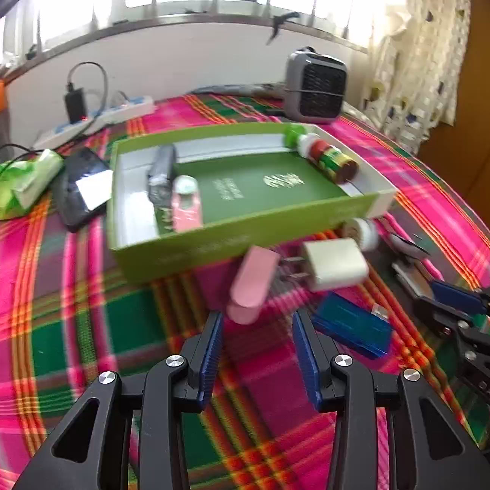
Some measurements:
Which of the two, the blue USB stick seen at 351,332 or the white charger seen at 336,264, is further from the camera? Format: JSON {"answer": "white charger"}
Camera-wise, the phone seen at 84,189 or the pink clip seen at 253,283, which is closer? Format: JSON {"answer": "pink clip"}
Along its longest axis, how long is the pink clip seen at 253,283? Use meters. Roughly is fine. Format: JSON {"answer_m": 0.05}
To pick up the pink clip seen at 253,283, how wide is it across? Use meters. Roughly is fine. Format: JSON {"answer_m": 0.02}
